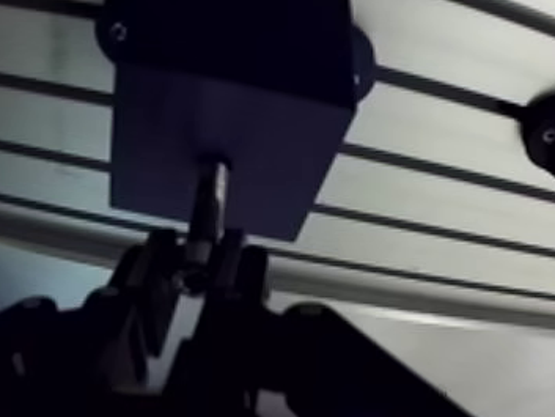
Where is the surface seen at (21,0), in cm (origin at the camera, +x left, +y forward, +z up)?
(11.3, 23.5, 8.9)

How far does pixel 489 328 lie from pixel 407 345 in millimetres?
65

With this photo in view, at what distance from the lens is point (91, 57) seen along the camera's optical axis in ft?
0.839

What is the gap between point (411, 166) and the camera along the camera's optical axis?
30.5cm

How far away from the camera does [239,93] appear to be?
179 millimetres

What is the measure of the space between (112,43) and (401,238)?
0.660 feet

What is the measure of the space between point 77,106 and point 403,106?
0.511ft

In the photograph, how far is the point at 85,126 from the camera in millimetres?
292

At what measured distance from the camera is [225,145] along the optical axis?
196 mm

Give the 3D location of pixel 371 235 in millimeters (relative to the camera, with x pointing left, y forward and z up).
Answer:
(-55, 350, -16)

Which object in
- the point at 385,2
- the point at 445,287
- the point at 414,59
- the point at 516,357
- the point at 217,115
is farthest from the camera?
the point at 516,357

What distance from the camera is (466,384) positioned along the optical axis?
0.504 metres

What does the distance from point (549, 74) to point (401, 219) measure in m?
0.123

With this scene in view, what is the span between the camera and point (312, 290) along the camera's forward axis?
1.286ft

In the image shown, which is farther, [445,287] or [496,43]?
[445,287]

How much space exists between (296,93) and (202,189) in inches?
1.67

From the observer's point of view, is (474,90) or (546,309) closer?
(474,90)

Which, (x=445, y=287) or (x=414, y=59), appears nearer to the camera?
(x=414, y=59)

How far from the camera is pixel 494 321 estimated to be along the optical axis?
1.357 feet

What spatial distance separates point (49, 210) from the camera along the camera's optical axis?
13.87 inches

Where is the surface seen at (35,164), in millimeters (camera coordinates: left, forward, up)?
(135, 318, 24)

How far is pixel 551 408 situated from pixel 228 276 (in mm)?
538

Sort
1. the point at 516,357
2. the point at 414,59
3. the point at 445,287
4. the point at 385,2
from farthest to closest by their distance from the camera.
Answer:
the point at 516,357
the point at 445,287
the point at 414,59
the point at 385,2
